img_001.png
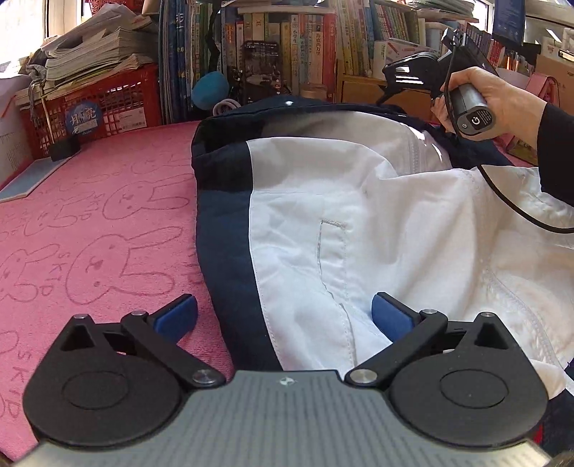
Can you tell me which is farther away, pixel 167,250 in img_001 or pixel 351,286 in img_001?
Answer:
Pixel 167,250 in img_001, by depth.
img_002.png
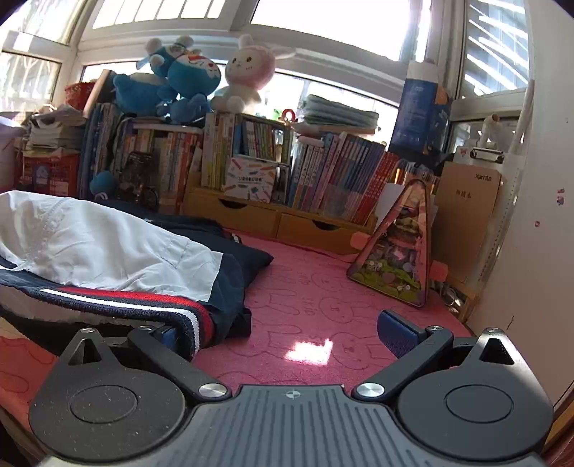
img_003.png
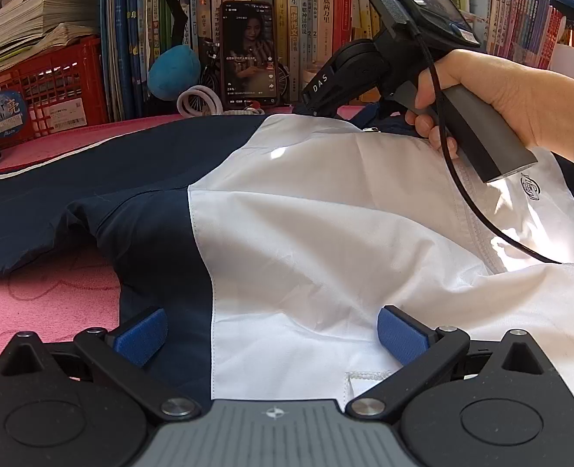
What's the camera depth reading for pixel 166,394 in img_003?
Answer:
I'd estimate 0.063 m.
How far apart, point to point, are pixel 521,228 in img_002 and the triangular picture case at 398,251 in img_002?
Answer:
They're about 0.270 m apart.
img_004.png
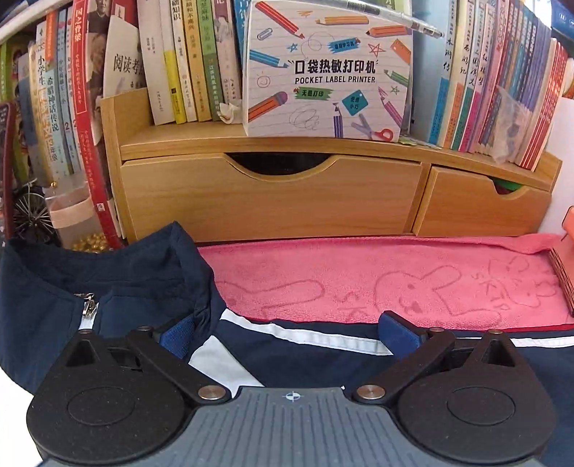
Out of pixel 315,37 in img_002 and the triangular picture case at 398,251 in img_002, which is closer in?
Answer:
Looks like the triangular picture case at 398,251 in img_002.
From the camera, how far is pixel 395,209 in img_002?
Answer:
Somewhere near 0.489 m.
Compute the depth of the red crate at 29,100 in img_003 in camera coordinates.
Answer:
About 0.333 m.
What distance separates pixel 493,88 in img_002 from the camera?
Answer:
It's 0.516 m away.
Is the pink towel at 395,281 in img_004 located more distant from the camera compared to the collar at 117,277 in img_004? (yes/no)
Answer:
Yes.
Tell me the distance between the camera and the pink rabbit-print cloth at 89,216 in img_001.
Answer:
The depth is 0.228 m.
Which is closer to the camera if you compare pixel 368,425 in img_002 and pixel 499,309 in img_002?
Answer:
Pretty sure it's pixel 368,425 in img_002.
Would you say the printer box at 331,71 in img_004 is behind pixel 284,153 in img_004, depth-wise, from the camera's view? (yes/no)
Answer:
No.
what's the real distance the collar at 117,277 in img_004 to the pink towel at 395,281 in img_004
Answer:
Estimated: 0.201 m.
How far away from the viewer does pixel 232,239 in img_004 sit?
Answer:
It's 0.207 m away.
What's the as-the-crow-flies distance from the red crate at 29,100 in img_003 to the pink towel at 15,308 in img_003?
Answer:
I'd say 0.374 m.
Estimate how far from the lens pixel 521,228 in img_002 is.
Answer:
Estimated at 0.381 m.
